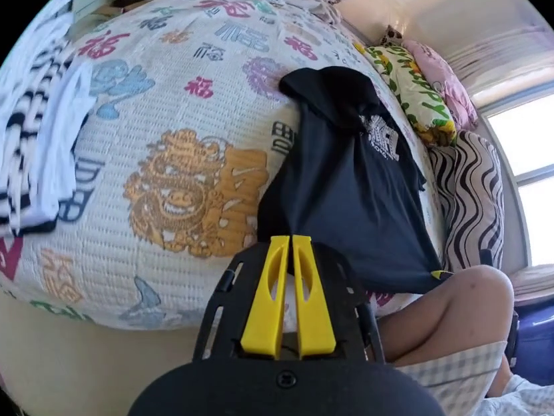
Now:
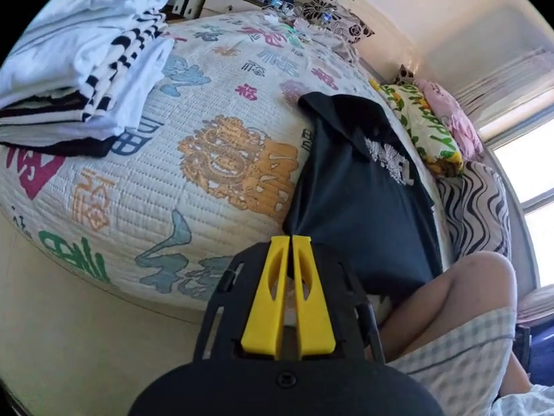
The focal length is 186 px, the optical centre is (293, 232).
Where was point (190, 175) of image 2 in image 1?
[141, 231]
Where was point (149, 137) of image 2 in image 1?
[91, 187]
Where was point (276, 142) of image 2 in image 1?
[240, 149]
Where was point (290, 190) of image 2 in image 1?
[259, 213]
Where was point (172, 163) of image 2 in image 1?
[120, 220]
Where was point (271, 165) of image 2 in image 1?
[235, 183]
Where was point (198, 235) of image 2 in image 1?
[167, 296]
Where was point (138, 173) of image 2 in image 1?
[90, 242]
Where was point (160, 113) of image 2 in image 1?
[99, 148]
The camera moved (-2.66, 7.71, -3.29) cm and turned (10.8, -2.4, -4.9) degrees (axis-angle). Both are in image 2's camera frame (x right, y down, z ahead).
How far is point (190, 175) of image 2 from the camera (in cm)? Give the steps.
In image 1: (141, 231)
Lens distortion: too large to triangulate
Depth ≈ 18.3 cm
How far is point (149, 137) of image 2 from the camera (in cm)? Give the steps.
In image 1: (91, 187)
Lens distortion: too large to triangulate
Depth ≈ 17.0 cm
